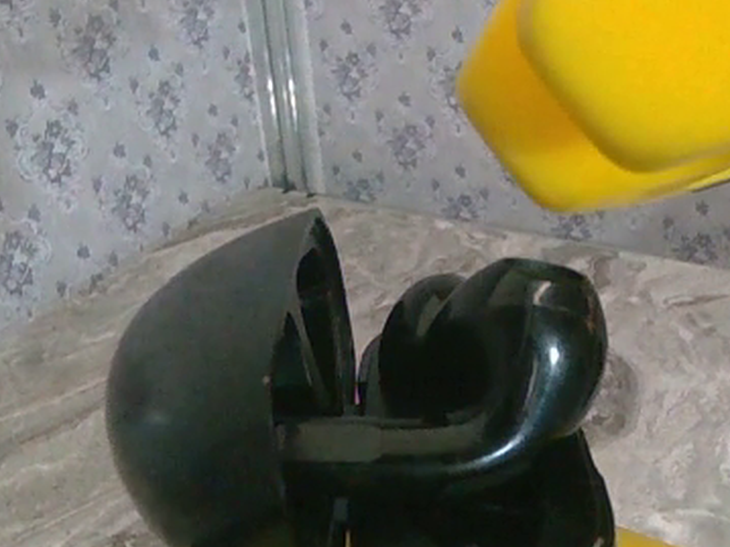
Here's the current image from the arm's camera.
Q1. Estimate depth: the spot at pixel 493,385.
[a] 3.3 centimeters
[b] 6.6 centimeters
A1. b

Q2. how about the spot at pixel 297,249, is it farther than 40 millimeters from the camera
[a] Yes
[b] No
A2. a

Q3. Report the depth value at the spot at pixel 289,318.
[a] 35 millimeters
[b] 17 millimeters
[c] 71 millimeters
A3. c

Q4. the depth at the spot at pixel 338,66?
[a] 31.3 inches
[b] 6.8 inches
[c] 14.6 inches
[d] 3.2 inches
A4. a

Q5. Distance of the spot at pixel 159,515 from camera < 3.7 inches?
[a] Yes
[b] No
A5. a

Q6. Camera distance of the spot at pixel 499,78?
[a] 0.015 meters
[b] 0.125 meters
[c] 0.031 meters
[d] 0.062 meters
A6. d

